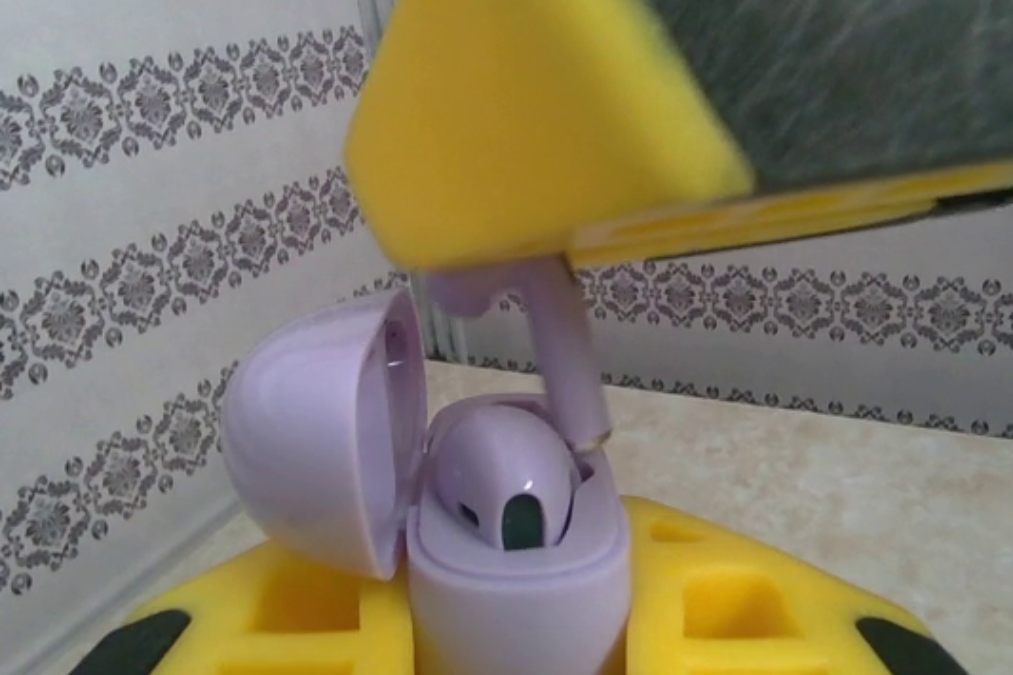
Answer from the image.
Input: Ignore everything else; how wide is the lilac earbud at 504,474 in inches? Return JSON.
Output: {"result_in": 0.6}
